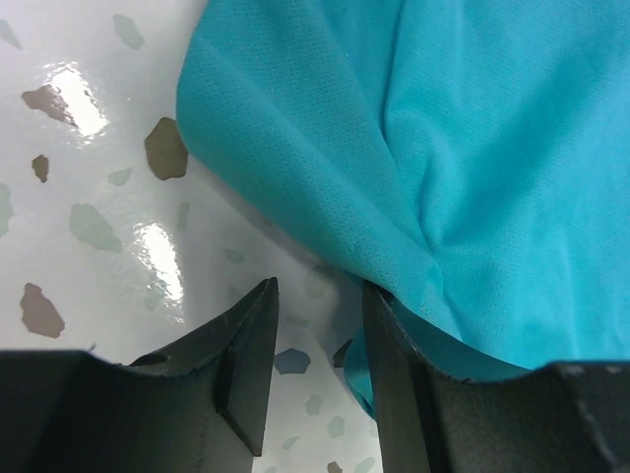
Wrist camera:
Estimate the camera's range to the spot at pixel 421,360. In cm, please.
7.3 cm
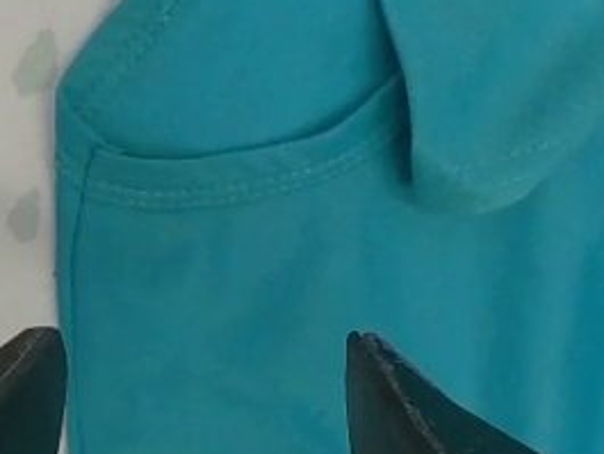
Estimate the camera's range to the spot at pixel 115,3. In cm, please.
21.6 cm
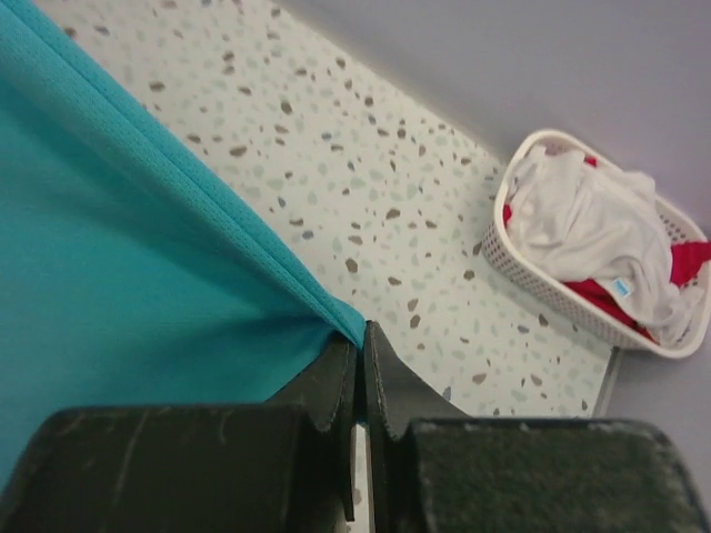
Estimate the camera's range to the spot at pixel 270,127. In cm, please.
61.5 cm
